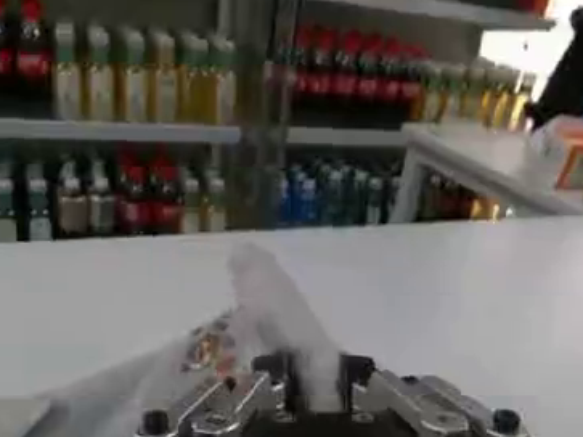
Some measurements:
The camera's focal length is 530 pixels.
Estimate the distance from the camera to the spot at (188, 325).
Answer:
Somewhere near 0.43 meters.
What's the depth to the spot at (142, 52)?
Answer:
It's roughly 1.21 meters from the lens.
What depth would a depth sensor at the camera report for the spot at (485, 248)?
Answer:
Around 0.67 meters.
